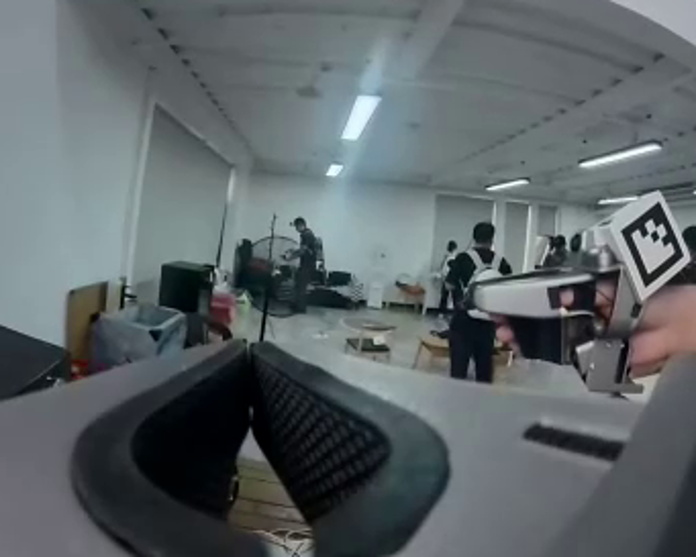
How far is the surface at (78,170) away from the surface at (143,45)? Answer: 109 cm.
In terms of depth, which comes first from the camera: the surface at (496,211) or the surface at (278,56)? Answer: The surface at (278,56).
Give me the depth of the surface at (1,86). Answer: 56 cm.
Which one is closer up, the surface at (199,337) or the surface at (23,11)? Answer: The surface at (23,11).
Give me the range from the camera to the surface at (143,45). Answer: 141 cm.
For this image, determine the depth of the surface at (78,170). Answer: 125 cm.
